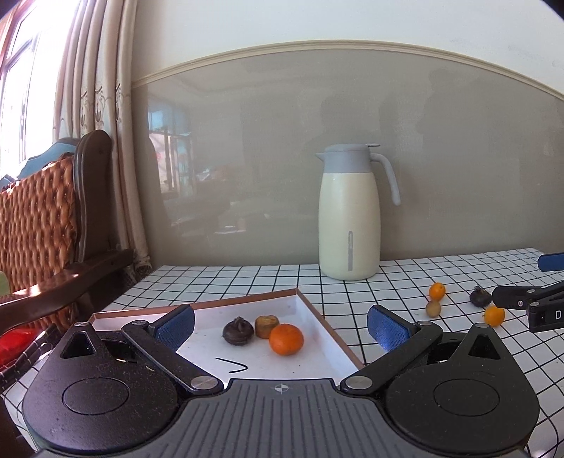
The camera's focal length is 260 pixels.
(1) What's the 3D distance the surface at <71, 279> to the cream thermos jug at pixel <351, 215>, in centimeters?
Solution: Roughly 58.5 cm.
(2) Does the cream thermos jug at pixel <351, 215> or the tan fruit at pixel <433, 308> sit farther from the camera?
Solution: The cream thermos jug, it's more distant.
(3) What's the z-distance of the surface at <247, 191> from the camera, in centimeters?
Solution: Maybe 64.8 cm.
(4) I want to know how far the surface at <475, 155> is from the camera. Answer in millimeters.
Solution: It's 548 mm away.
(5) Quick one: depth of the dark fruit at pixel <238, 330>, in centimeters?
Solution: 33.5 cm from the camera.
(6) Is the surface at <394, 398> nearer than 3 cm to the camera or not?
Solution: No.
